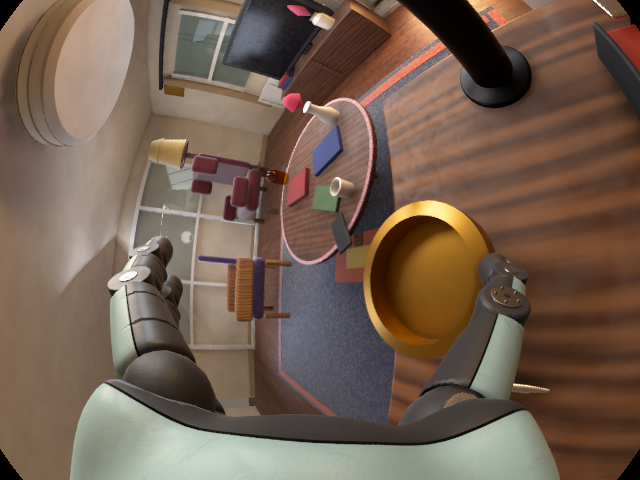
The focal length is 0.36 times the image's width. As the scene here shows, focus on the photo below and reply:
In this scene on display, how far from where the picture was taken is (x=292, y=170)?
177.2 centimetres

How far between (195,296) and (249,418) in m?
4.203

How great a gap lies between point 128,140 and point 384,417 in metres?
4.797

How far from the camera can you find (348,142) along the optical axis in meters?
1.129

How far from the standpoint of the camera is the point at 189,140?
376.7 centimetres

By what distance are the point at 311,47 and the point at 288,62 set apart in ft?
1.008

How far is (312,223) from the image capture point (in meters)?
1.372

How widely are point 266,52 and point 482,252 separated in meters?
2.656

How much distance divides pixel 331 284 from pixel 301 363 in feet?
3.330

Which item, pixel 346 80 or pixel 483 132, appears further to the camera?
pixel 346 80

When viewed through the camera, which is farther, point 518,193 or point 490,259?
point 518,193

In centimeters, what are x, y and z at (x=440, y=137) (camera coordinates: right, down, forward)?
(18.3, -15.6, 29.4)

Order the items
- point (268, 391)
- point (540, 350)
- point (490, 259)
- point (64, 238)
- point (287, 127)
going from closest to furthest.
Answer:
point (490, 259)
point (540, 350)
point (64, 238)
point (268, 391)
point (287, 127)

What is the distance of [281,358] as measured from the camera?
263.6cm

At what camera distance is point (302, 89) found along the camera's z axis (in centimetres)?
224.8

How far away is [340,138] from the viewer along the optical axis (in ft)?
3.876

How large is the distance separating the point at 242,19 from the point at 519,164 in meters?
2.460

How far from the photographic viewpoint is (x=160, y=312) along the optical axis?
60mm

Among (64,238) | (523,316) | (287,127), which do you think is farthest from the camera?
(287,127)

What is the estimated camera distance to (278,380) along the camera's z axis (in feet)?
8.942

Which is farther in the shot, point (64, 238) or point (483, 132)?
point (64, 238)

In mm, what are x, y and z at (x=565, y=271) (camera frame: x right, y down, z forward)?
(251, 32, 137)

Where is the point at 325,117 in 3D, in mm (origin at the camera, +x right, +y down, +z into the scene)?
(32, -717, 1218)
